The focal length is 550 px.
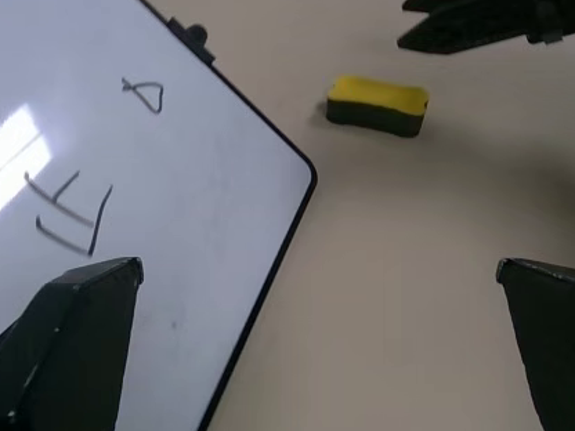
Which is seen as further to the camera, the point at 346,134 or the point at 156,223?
the point at 346,134

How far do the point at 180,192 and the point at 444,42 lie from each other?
0.186 metres

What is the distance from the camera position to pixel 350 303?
11.61 inches

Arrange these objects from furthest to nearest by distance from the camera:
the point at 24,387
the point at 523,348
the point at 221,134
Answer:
1. the point at 221,134
2. the point at 523,348
3. the point at 24,387

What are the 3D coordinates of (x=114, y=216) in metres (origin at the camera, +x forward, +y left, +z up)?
(0.243, 0.078, 0.000)

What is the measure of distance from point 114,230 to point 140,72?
0.094 meters

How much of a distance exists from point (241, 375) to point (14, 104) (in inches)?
6.29

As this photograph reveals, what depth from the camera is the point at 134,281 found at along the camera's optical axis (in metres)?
0.103

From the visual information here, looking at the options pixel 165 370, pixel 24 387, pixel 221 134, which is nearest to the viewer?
pixel 24 387

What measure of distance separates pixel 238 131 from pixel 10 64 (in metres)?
0.128

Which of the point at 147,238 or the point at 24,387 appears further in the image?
the point at 147,238

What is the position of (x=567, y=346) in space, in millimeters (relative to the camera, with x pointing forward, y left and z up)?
(81, -42, -20)

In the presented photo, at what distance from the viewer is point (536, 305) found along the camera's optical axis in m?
0.092

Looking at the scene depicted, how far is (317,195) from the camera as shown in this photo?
35.5cm

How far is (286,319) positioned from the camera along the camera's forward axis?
28.8 centimetres

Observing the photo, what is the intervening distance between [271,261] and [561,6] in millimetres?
209

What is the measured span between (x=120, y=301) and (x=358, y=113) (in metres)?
0.325

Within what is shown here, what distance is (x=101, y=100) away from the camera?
0.263 meters

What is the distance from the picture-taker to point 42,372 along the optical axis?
0.062 metres

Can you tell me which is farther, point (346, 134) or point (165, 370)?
point (346, 134)

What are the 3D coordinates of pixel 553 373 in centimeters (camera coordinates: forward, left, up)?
(8.5, -4.2, -2.5)

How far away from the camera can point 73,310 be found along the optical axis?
72 mm

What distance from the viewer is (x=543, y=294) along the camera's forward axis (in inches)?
3.53
